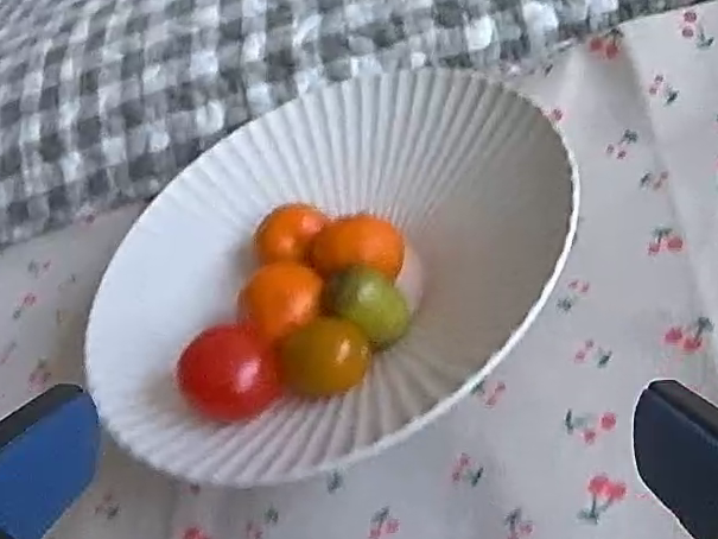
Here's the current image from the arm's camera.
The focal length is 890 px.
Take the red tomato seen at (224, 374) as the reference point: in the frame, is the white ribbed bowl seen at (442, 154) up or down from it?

up

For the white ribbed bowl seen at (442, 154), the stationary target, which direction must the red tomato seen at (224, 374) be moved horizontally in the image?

right

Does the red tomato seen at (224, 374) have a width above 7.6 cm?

No.

